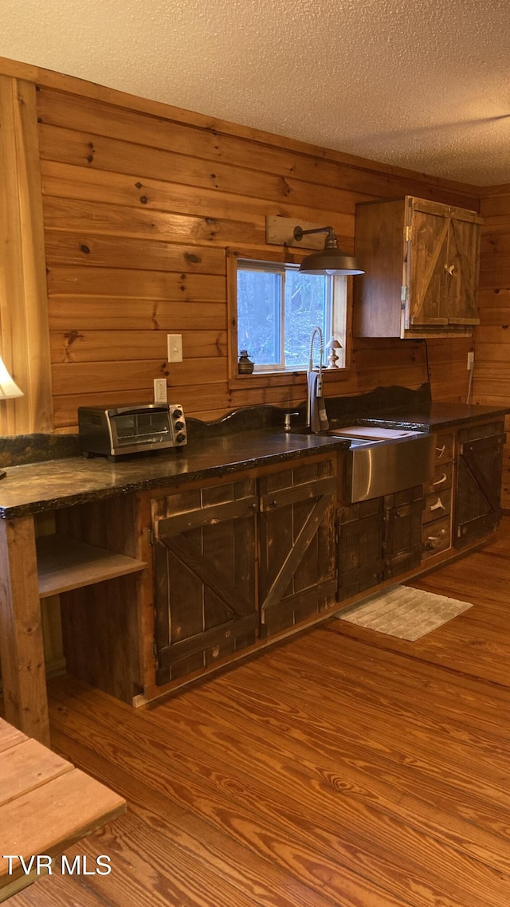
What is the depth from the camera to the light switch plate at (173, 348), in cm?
316.2
